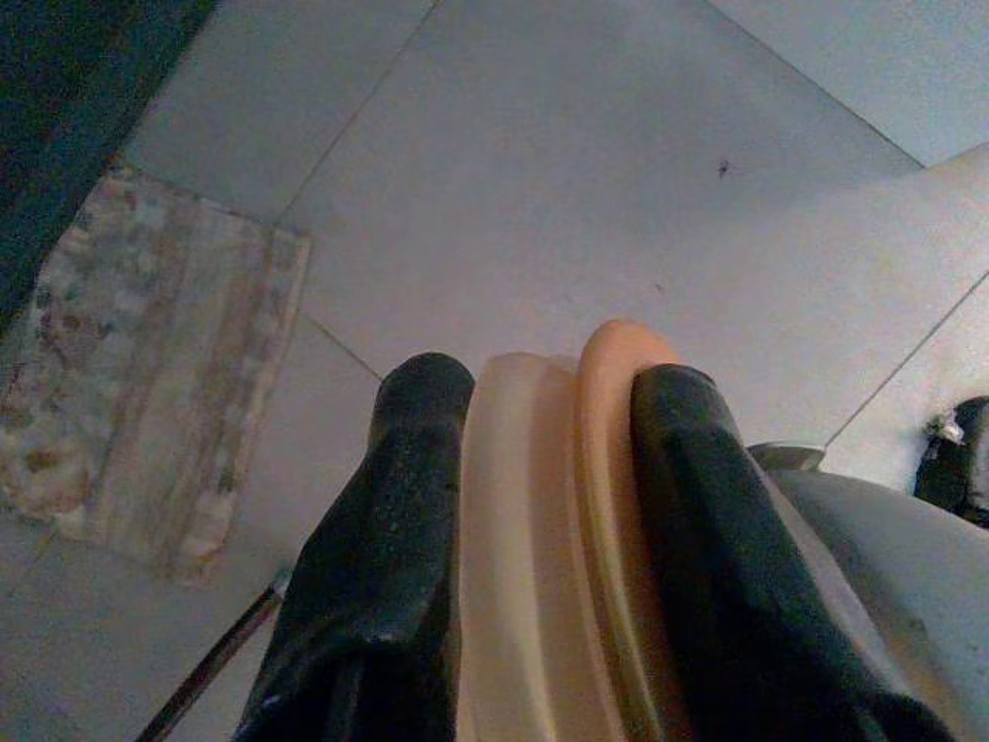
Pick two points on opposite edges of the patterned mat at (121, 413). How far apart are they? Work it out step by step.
Real size ≈ 42.8 cm
Edge pixels: (77, 540), (199, 196)
Apparent size = √((199 − 77)² + (540 − 196)²) = 365 px
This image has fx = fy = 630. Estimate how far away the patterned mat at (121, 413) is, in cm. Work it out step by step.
Distance from the camera = focal length × real size / apparent size = 630 × 42.8 / 365 = 73.9 cm
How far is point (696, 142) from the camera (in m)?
0.61
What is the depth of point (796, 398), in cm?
61.4
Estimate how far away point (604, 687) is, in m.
0.06
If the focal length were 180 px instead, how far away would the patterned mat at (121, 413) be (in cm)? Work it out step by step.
Distance from the camera = focal length × real size / apparent size = 180 × 42.8 / 365 = 21.1 cm
